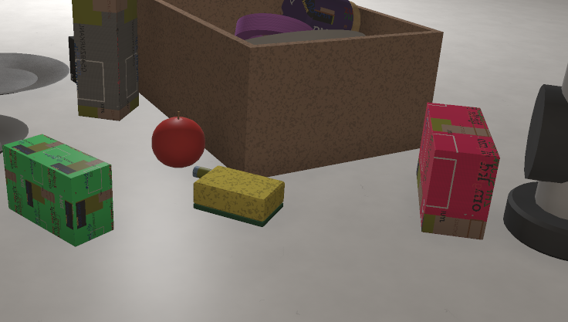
- between pixel <204, 16> and pixel <458, 157> which is further from camera
- Pixel <204, 16> is further.
- Pixel <522, 222> is it farther from camera than pixel <417, 125>?
- Nope.
- How far from the box at pixel <455, 171> is pixel <522, 222>?
- Best guess: 0.10 m.
- Any idea how far pixel <56, 67> is from pixel <204, 16>?
- Somewhere around 0.29 m.
- pixel <56, 67> further from lens than the sponge at pixel <238, 195>
- Yep.
- How much further away from here is pixel <440, 35> than pixel <532, 249>?
- By about 0.19 m.
- If I'm looking through this camera, how far away is the box at pixel <455, 171>?
- It's about 0.71 m away.
